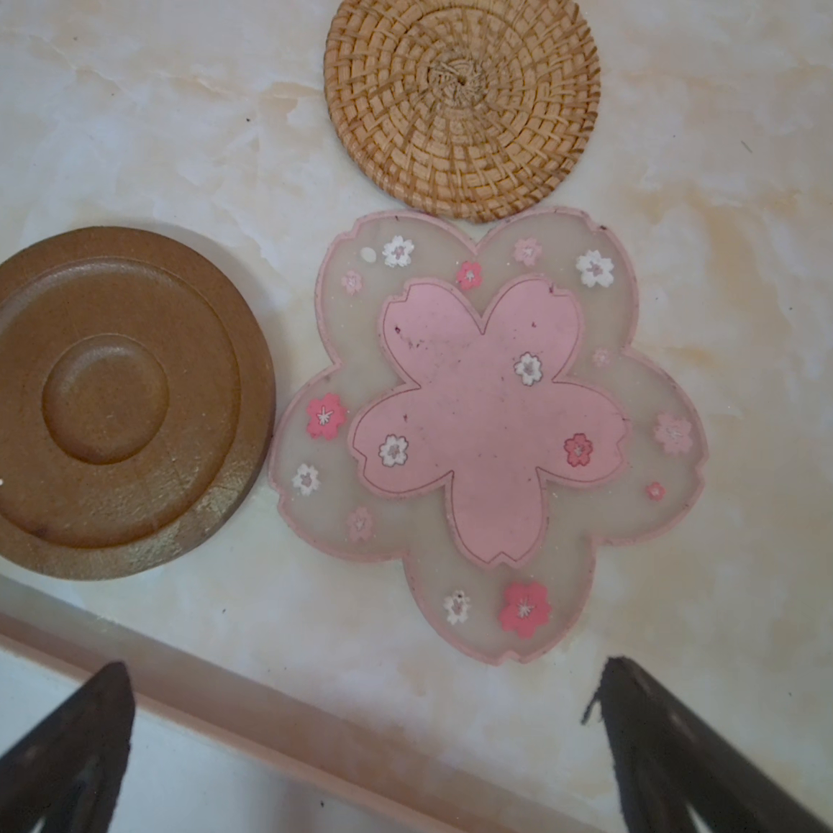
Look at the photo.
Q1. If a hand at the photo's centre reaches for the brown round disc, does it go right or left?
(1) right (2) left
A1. 2

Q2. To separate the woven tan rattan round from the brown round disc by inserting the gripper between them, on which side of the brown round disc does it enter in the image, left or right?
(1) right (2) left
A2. 1

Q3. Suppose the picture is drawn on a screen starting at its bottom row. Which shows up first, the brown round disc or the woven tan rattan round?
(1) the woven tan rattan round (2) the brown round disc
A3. 2

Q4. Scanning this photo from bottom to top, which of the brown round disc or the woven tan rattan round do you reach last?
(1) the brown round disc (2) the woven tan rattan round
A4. 2

